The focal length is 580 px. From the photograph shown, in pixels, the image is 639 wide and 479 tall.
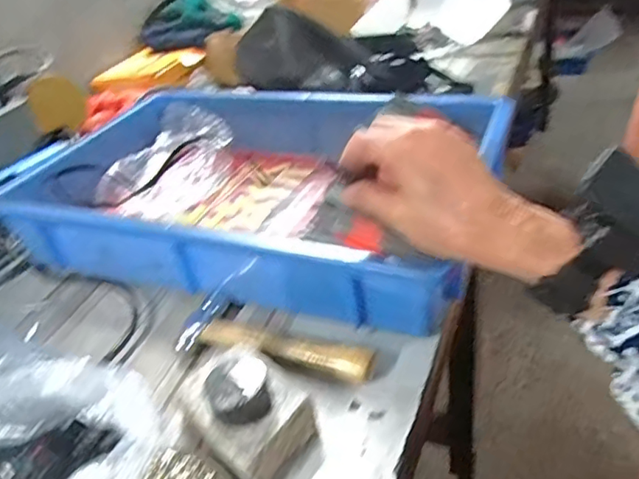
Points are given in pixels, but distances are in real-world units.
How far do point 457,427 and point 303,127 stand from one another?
482mm

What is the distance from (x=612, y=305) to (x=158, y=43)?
0.82 m

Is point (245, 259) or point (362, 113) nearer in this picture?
point (245, 259)

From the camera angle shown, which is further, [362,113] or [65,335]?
[362,113]

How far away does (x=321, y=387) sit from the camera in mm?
394

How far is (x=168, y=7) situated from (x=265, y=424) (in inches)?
31.66

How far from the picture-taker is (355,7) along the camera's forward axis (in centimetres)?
110.8

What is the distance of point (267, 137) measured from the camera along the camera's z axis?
2.294 ft

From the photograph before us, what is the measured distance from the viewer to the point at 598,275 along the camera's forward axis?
302 millimetres

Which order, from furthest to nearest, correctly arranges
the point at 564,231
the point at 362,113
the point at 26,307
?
the point at 362,113
the point at 26,307
the point at 564,231

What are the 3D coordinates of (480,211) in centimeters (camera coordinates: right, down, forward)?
(8.7, -1.5, 31.5)

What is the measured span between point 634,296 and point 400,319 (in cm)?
16.0

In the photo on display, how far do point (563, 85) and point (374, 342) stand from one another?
2410mm

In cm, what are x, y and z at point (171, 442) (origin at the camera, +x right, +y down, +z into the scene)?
(-9.6, 13.1, 37.2)

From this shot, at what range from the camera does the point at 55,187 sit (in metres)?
0.57

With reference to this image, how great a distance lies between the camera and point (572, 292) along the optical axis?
0.31 metres

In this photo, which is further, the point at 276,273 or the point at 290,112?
the point at 290,112

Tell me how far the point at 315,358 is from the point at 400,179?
145 mm

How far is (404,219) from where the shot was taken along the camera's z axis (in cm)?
33.7

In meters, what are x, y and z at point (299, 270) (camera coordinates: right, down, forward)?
(-0.014, 0.022, 0.418)

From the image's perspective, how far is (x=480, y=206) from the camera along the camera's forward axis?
317 millimetres

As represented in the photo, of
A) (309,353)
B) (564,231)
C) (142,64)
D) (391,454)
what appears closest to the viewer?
(564,231)

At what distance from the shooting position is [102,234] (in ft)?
1.58
